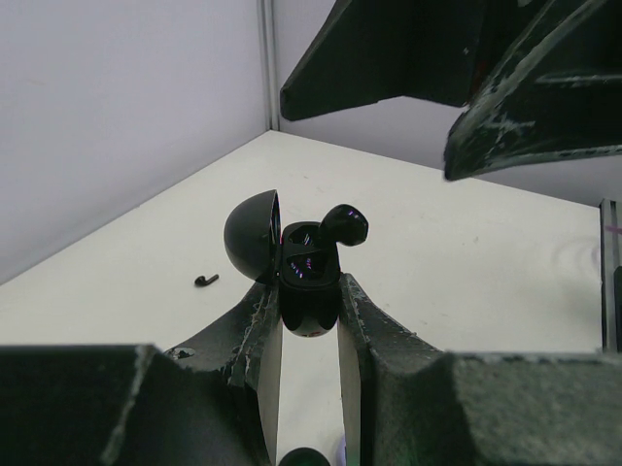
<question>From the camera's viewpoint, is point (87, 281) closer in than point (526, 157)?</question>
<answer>no</answer>
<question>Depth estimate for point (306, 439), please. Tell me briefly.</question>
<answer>Maybe 35.1 cm.</answer>
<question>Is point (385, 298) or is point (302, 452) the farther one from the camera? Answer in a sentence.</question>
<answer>I think point (385, 298).</answer>
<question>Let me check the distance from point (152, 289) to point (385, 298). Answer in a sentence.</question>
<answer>I get 30.8 cm.</answer>
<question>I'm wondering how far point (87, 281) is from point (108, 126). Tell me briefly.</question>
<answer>~25.2 cm</answer>
